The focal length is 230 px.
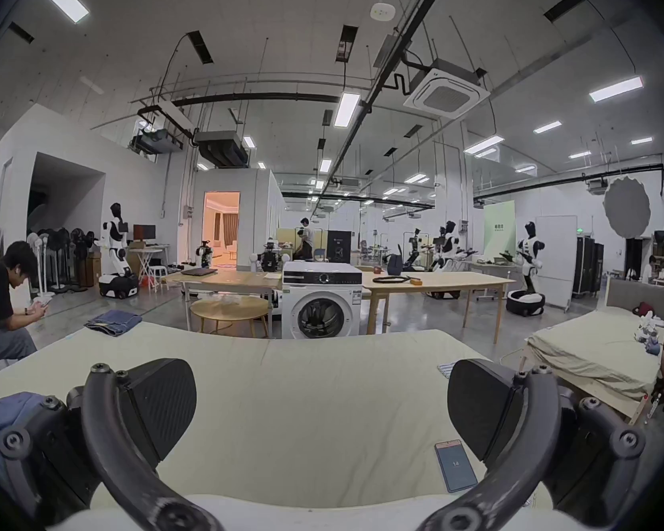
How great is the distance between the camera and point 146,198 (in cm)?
442.4

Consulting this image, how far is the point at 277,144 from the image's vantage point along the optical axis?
8.433 m

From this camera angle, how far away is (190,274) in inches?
66.33

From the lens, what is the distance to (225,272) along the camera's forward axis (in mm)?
1926

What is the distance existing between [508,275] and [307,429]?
4.919 metres

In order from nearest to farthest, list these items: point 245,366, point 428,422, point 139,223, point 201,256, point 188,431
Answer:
point 188,431
point 428,422
point 245,366
point 201,256
point 139,223

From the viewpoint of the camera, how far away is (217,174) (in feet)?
19.252

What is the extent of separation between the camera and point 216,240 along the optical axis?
6.293 m

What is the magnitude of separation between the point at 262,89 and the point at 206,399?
22.640 feet

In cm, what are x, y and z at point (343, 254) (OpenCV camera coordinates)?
(40.8, -41.1, 824.7)

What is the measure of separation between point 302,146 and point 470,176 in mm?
6592

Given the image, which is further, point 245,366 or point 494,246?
point 494,246

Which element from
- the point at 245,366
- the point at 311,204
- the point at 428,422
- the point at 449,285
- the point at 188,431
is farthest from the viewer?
the point at 311,204

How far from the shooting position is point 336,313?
67.73 inches

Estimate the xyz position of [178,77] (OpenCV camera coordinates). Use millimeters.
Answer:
(-4034, -4916, 3624)

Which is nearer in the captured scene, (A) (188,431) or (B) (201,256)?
(A) (188,431)

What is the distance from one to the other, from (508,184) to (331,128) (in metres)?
8.173

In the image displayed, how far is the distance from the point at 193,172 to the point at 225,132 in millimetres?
2067

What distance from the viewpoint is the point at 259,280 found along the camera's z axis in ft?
5.668

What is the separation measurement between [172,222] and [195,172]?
5.702ft

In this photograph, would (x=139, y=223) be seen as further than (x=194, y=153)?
No

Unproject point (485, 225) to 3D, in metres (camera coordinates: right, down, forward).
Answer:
(3.817, -0.916, 4.757)

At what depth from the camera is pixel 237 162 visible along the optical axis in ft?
18.283
